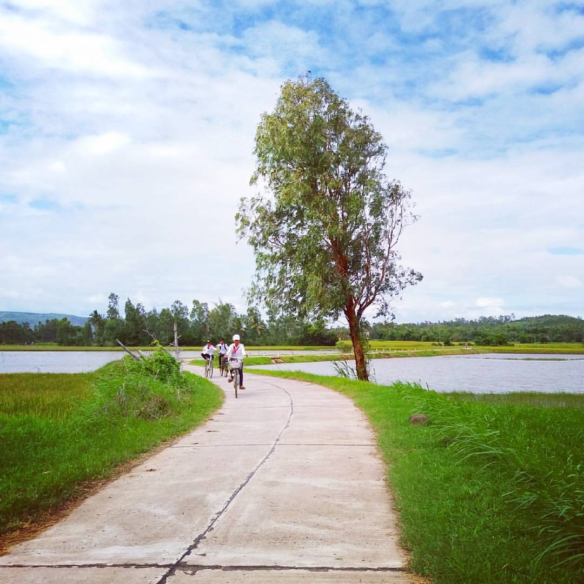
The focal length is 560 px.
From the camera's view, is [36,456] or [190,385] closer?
[36,456]

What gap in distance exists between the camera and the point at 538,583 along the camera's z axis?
351 cm

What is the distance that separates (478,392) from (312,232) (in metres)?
11.2

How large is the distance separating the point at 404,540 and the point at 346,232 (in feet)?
58.1

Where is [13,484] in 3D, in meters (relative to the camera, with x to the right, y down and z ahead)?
(-2.92, 2.02, 5.90)

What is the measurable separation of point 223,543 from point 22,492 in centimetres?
257

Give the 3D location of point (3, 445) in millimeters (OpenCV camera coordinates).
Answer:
(-3879, 2061, 7570)

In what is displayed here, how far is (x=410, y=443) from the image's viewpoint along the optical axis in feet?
26.6

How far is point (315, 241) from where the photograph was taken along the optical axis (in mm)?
21016

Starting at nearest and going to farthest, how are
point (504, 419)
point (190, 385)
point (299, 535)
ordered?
point (299, 535) → point (504, 419) → point (190, 385)

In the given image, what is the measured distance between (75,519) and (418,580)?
3144 millimetres

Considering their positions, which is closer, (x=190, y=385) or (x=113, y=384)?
(x=113, y=384)

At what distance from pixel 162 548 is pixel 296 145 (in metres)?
18.7

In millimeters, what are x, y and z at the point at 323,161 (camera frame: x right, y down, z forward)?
(1194, -4995, 21625)

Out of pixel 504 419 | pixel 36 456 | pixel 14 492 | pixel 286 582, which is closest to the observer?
pixel 286 582

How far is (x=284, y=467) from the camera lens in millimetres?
6895

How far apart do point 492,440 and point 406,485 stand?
185 cm

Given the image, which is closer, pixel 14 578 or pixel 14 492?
pixel 14 578

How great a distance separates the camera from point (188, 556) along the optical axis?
408cm

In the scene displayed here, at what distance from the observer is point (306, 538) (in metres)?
4.45

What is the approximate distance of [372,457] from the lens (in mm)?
7602

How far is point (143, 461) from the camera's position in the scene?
767cm

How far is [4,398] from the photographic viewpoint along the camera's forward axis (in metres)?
14.0
